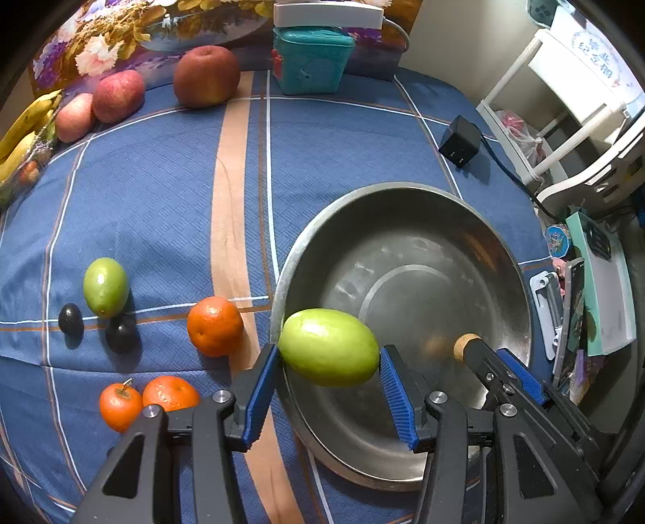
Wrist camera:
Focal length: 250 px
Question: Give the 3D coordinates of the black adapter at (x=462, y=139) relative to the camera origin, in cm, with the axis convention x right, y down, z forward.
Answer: (15.3, -16.3, 21.3)

